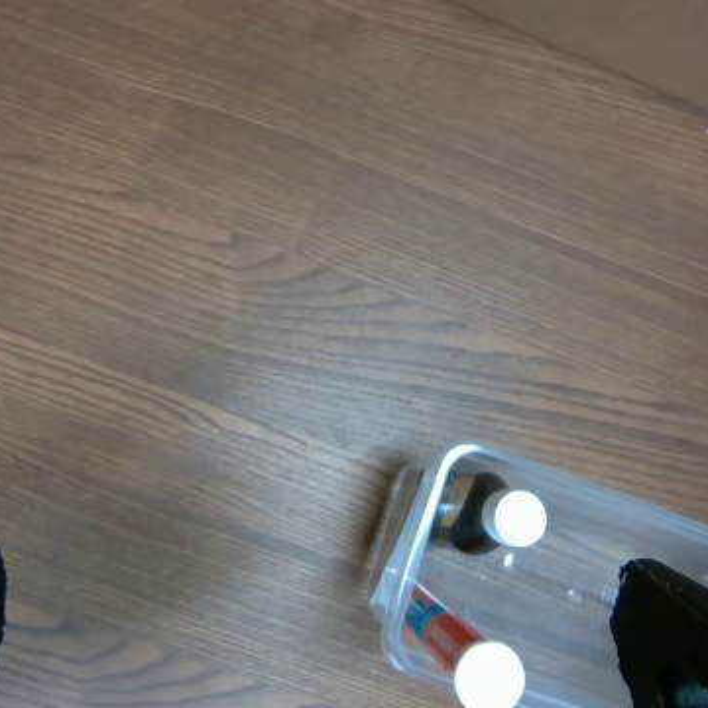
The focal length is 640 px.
The approach depth from the fingertips to the container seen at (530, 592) is about 0.266 metres.
The TCP, moving up or down in the tool frame to center on the container, needs to go 0.283 metres down.
With respect to the gripper tips, the lateral displacement of the container is 0.160 metres right.
